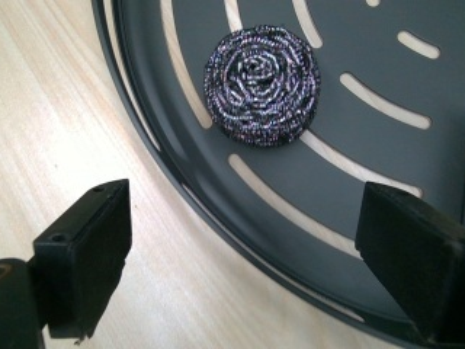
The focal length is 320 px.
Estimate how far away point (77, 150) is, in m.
0.20
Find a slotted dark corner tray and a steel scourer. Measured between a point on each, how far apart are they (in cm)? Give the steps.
Slotted dark corner tray: pixel (369, 66), depth ~ 18.3 cm
Steel scourer: pixel (262, 83), depth ~ 14.9 cm
Offset in the image plane ~ 7.1 cm
Depth offset = 18.3 - 14.9 = 3.4 cm
Total distance = sqrt(offset in the image plane**2 + depth offset**2) = sqrt(7.1**2 + 3.4**2) = 7.9 cm
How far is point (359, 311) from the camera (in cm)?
17.2
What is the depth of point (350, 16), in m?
0.19
